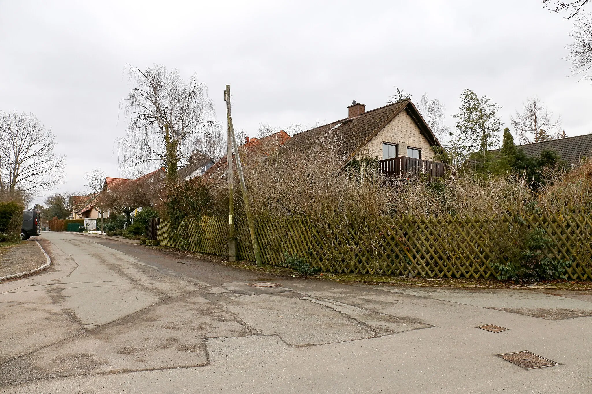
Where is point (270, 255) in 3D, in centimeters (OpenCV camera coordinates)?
(-86, 202, 1359)

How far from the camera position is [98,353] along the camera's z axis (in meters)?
4.78

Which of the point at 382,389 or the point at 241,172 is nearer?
the point at 382,389

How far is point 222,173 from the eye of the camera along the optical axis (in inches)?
754

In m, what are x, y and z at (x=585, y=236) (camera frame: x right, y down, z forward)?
(6.89, 0.94, 9.39)

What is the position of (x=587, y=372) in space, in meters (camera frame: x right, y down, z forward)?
(2.99, 1.81, 4.05)

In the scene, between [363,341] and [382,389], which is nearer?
[382,389]

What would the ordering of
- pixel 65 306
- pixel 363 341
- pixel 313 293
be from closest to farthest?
pixel 363 341, pixel 65 306, pixel 313 293

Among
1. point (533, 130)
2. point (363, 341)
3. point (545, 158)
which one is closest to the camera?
point (363, 341)

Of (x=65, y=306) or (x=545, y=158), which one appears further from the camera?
(x=545, y=158)

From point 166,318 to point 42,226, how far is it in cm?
7322

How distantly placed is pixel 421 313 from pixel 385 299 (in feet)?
4.10

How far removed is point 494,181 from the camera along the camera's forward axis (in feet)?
35.7

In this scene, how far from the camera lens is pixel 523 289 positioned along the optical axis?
28.7ft

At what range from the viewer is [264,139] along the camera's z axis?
2000 cm

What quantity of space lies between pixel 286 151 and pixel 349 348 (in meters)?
14.7

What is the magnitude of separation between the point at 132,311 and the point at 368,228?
20.3 ft

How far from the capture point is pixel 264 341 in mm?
5258

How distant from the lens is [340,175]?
11750mm

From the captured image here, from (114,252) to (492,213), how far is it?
16.3 meters

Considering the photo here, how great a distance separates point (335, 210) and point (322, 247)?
3.92 feet

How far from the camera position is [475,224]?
975 centimetres

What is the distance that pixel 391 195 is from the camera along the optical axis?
37.4ft
